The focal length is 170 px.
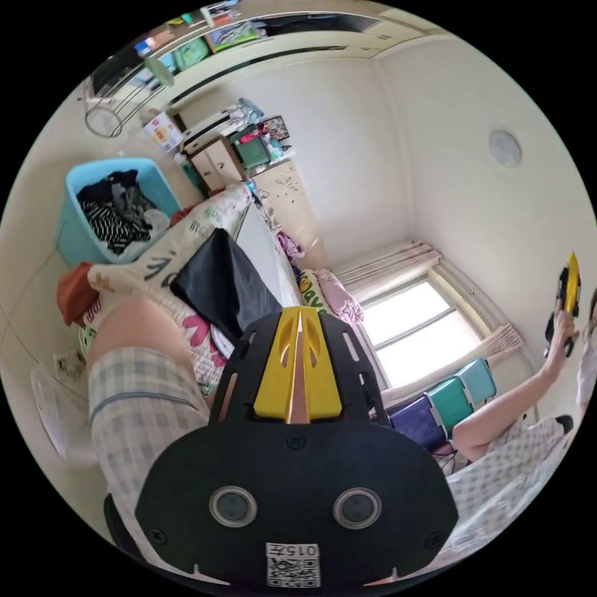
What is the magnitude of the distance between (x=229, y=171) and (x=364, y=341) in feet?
9.560

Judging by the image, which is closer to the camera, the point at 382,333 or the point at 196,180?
the point at 196,180

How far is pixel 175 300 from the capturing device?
300 millimetres

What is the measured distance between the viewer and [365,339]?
2.550 meters

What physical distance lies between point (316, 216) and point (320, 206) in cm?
18.0

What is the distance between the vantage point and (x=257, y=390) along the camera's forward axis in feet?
0.222

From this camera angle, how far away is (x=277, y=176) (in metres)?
2.165

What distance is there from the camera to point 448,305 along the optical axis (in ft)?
7.972

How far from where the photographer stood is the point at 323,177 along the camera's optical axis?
7.766 feet

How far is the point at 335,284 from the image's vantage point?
7.736ft

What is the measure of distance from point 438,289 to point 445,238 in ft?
3.136

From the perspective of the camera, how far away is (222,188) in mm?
1714

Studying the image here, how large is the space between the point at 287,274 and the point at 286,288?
0.463 meters

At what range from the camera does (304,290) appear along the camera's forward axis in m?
2.506

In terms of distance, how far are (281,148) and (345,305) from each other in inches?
90.11

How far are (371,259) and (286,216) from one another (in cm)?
189.7

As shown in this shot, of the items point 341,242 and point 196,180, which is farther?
point 341,242

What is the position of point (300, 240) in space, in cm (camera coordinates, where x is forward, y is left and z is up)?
(294.3, 0.4, 111.4)

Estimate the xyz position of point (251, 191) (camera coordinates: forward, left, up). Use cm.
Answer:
(174.8, 57.1, 132.7)

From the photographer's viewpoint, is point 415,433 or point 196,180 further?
point 196,180

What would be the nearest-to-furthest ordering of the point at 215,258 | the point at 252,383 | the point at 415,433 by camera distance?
the point at 252,383 < the point at 215,258 < the point at 415,433

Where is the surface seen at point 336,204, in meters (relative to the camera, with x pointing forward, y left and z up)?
(2.710, -0.623, 1.743)

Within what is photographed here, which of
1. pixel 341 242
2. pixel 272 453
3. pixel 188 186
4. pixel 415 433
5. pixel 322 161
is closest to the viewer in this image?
pixel 272 453
